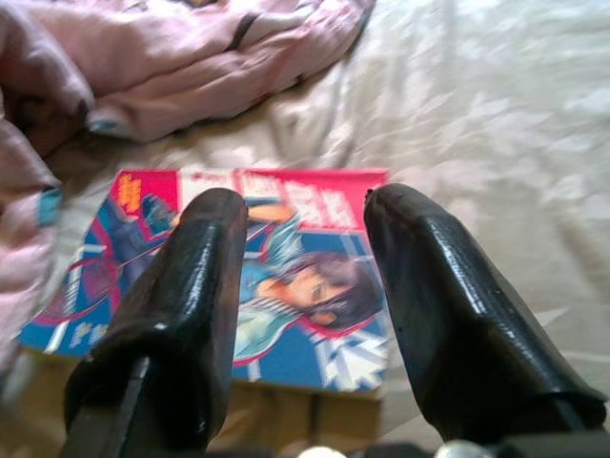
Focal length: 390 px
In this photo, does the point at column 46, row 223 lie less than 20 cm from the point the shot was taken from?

No.

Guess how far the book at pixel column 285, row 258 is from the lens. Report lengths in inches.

Around 9.3 in.

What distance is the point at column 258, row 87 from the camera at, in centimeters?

Maybe 33.4 cm.

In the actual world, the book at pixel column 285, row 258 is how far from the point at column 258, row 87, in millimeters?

Roughly 174 mm in a straight line.

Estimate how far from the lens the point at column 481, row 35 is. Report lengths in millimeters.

Roughly 370 mm from the viewpoint.

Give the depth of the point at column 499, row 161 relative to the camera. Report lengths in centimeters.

Approximately 27.3 cm.

